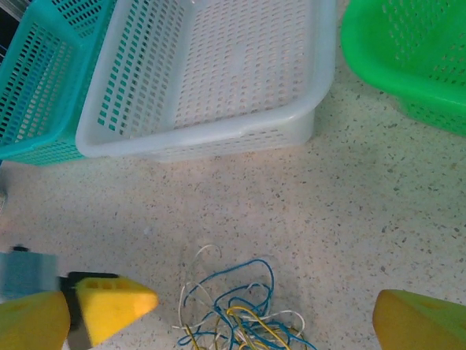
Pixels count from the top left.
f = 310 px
Between the green basket at column 404, row 45 and the white basket at column 204, row 78, the closer to the fingers is the green basket.
